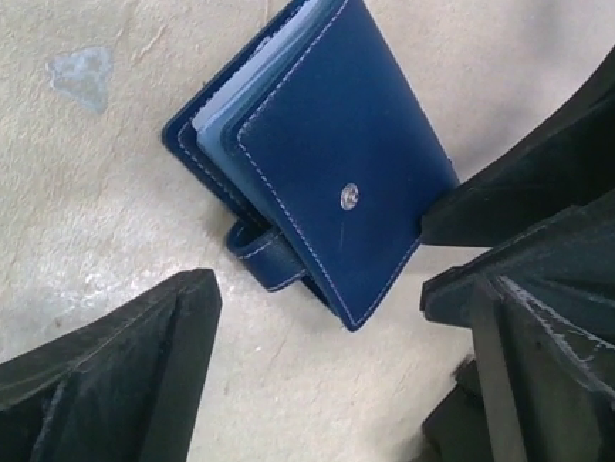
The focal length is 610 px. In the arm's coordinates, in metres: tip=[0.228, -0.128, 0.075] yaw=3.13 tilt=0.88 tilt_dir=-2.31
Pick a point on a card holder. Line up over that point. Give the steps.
Card holder: pixel (301, 135)
Spot straight below the gripper: (220, 219)
Offset right in the image ~ 0.019 m
Offset up in the image ~ 0.028 m
Image right, in the arm's axes = (cos(yaw), sin(yaw)) = (cos(3.13), sin(3.13)) = (-1.000, 0.012)
Image up, in the arm's axes = (-sin(yaw), cos(yaw)) = (-0.012, -1.000)
Move = offset right * image right + offset up * image up = 0.019 * (-1.000, 0.012) + 0.028 * (-0.012, -1.000) = (-0.019, -0.028) m
New position = tip + move = (0.228, -0.128) + (-0.019, -0.028) = (0.209, -0.156) m
Distance to move = sqrt((-0.019)**2 + (-0.028)**2) = 0.034 m
Already lined up (within 0.02 m)? 0.034 >= 0.02, so no
